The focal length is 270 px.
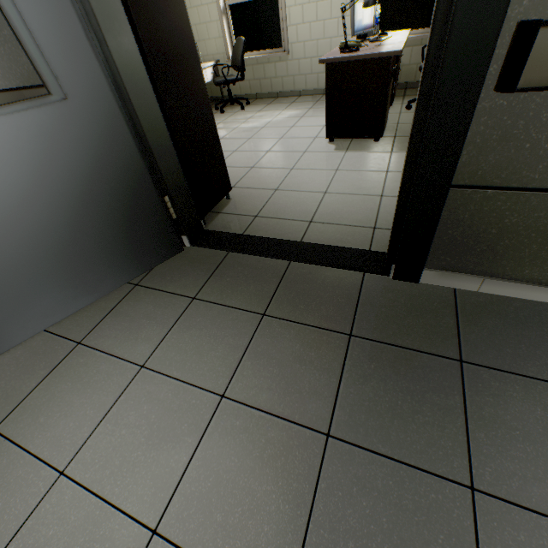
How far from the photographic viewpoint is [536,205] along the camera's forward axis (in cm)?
117

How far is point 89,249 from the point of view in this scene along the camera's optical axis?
1685 millimetres

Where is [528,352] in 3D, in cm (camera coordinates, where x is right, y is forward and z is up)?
(117, 125, -36)

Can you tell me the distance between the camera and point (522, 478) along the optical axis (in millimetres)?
946

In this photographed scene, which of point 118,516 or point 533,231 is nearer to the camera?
point 118,516

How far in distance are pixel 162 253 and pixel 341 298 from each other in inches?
52.1

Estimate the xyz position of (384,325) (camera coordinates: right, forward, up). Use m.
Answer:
(0.58, 1.46, -0.28)

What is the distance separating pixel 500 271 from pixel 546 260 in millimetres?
177

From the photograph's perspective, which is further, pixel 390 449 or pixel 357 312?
pixel 357 312

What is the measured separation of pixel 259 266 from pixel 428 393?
122cm

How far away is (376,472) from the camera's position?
1.01m

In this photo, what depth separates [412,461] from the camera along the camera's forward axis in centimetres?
102

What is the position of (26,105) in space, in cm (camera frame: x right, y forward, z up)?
(-111, 124, 76)

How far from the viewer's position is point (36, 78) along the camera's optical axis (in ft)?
5.51

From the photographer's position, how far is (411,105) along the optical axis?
4.03 m

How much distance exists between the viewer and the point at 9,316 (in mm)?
1559

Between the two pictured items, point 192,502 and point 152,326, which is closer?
point 192,502

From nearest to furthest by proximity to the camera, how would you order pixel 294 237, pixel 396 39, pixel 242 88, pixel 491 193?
1. pixel 491 193
2. pixel 294 237
3. pixel 396 39
4. pixel 242 88

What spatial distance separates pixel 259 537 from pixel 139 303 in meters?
1.41

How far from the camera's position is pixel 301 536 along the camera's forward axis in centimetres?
91

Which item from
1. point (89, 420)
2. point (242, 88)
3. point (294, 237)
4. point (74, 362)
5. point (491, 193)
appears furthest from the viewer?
point (242, 88)

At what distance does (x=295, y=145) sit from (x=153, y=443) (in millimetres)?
3538

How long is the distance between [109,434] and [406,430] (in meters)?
1.28
